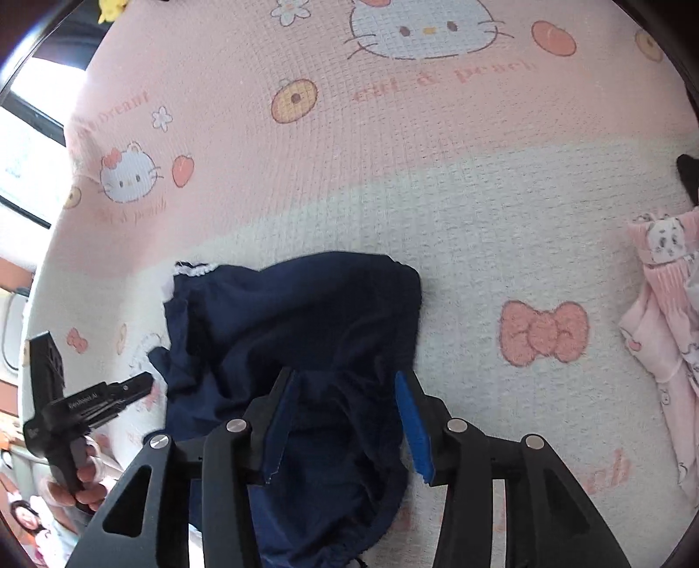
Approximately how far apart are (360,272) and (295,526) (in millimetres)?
173

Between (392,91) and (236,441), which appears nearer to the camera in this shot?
(236,441)

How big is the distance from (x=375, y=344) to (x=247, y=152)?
28.8 centimetres

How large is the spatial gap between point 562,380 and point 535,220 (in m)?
0.093

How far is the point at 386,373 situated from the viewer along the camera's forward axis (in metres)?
0.140

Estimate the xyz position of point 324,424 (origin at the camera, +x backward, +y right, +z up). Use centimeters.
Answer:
(-14.5, -1.5, -7.4)

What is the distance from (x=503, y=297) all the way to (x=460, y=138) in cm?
13.1

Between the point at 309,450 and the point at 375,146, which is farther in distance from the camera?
the point at 375,146

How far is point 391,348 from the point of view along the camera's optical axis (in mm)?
143

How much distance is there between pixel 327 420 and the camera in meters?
0.145

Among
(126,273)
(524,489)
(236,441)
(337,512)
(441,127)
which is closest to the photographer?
(524,489)

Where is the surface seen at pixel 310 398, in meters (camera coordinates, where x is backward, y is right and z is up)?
(-0.146, -0.023, -0.058)

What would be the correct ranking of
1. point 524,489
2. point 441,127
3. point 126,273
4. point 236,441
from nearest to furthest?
1. point 524,489
2. point 236,441
3. point 441,127
4. point 126,273

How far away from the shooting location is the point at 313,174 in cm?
22.8

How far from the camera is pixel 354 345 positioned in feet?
0.477

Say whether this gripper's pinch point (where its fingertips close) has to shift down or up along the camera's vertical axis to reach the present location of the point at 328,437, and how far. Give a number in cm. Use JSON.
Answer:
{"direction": "down", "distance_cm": 4.6}

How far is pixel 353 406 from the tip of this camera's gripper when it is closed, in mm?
23

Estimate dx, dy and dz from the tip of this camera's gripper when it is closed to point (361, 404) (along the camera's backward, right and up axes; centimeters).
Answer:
(-0.8, 0.5, -2.1)

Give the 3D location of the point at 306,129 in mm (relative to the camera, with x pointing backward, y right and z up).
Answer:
(-251, -48, 183)

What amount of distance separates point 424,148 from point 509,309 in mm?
139

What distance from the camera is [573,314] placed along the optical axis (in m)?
0.105

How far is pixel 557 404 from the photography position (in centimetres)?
9.6

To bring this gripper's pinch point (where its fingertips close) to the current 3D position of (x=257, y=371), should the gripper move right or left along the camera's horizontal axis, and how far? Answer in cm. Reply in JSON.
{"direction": "left", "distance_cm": 5.9}

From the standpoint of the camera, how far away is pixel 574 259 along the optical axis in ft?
0.368

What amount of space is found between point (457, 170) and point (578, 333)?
0.132 m

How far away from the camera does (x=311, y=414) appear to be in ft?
0.479

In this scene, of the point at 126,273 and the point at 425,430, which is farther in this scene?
the point at 126,273
